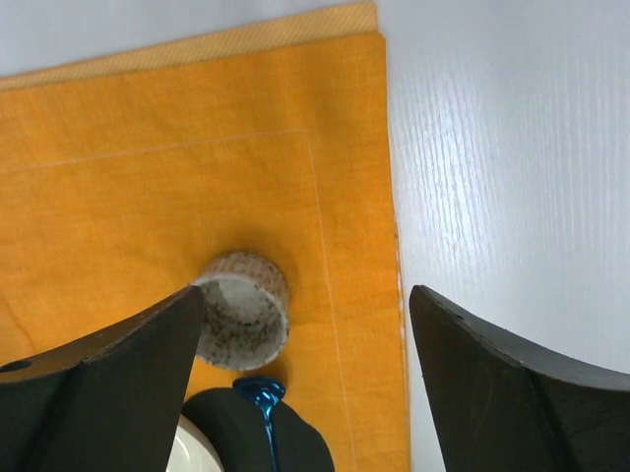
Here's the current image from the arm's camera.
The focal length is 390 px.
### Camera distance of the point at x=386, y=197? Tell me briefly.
The point at x=386, y=197 appears at a camera distance of 237 mm.

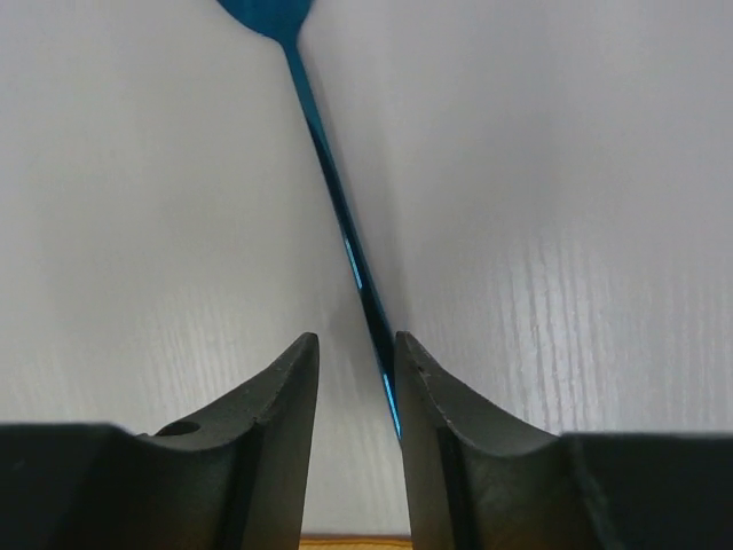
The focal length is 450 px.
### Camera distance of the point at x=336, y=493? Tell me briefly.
The point at x=336, y=493 appears at a camera distance of 169 mm.

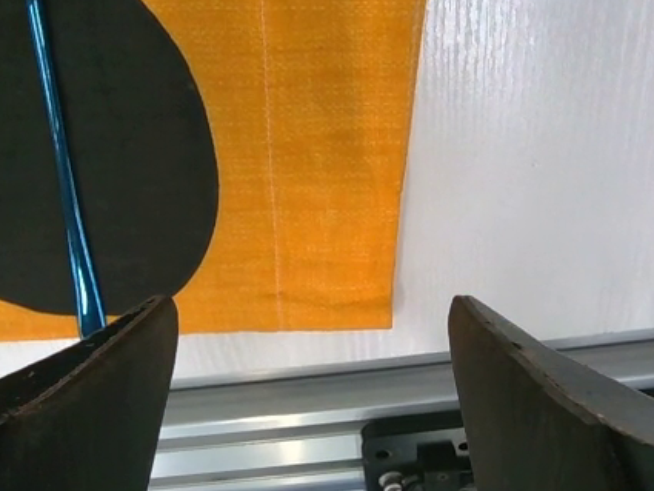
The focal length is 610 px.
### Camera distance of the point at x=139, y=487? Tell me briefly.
The point at x=139, y=487 appears at a camera distance of 119 mm.

